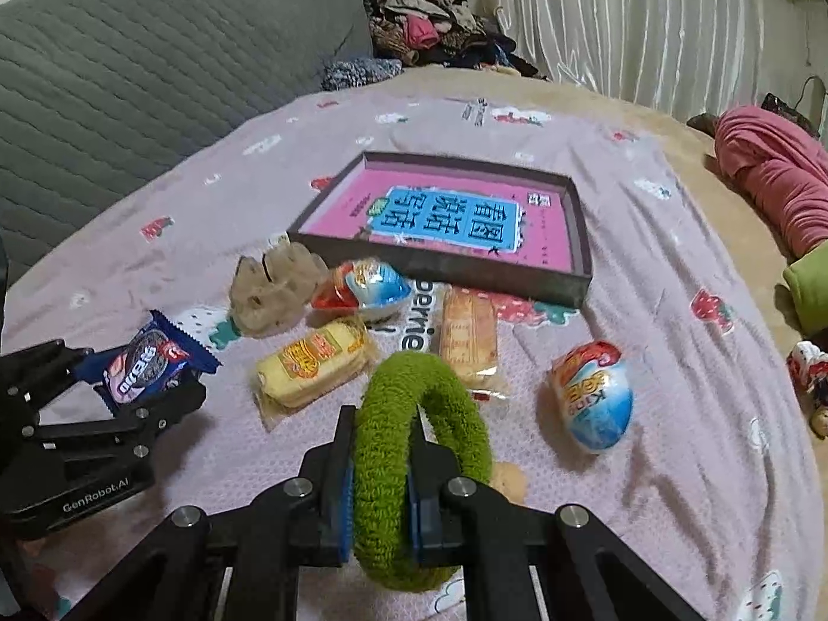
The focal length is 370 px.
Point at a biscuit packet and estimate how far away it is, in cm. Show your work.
Pixel: (323, 361)
Edge pixels: (256, 401), (367, 331)
Size in the image = sqrt((367 - 256)^2 + (401 - 331)^2) = 131 px
Actual size ≈ 9.4 cm
Distance = focal length * actual size / size in the image = 370 * 9.4 / 131 = 26.5 cm
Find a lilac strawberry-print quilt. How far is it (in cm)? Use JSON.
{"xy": [674, 479], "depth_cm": 16.5}
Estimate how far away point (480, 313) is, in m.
0.259
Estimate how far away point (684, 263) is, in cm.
32.2
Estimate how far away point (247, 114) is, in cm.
86.8
